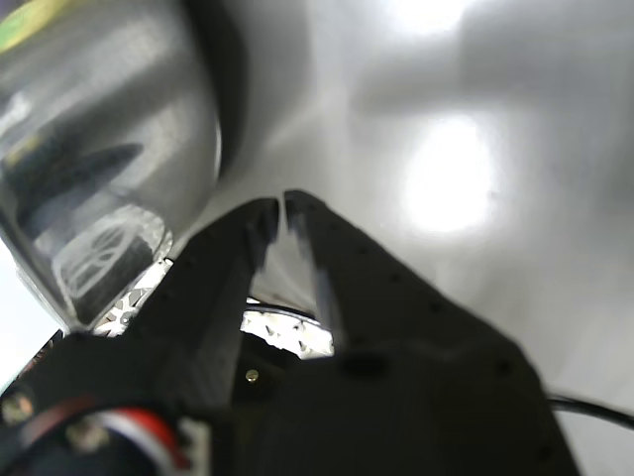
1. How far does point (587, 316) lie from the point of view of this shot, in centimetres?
12.9 cm.
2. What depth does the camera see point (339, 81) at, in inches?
5.0 in.
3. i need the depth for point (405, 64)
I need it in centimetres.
11.1 cm.
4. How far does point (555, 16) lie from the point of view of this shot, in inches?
2.9 in.
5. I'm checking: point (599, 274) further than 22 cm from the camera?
Nope.
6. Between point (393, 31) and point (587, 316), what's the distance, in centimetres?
12.2 cm.
